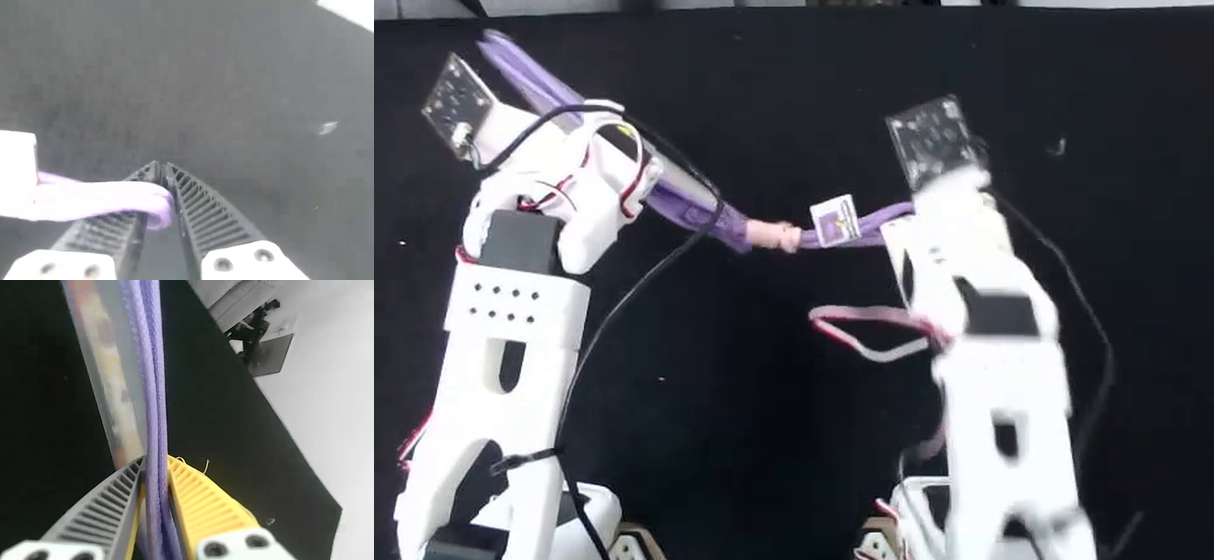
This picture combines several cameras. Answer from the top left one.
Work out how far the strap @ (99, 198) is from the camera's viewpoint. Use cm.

9.6 centimetres

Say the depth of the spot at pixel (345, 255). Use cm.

26.1 centimetres

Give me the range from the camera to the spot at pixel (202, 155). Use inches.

10.0 inches

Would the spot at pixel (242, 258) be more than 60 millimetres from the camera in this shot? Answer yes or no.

yes

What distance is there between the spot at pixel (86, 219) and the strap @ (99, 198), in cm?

0.8 centimetres

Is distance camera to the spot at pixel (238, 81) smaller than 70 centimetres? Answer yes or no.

yes

